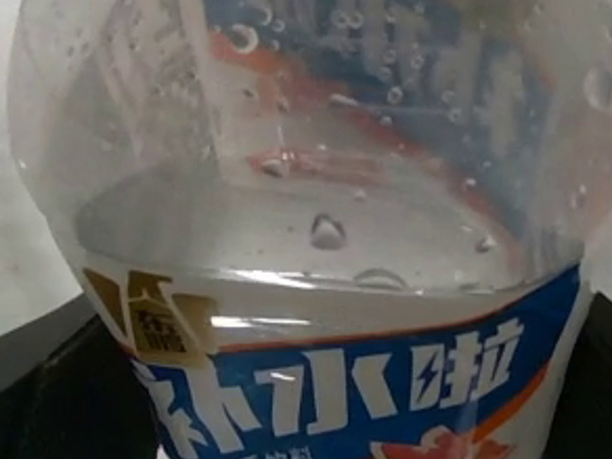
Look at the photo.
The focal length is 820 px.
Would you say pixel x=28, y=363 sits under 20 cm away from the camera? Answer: yes
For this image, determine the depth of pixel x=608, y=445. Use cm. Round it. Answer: 9 cm or so.
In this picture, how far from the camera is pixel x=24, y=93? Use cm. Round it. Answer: That's 16 cm.
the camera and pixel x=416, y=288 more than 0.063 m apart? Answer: yes
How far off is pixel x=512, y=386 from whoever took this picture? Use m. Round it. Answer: Its depth is about 0.09 m.
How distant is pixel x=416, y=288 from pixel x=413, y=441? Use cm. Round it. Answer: Best guess: 2 cm.
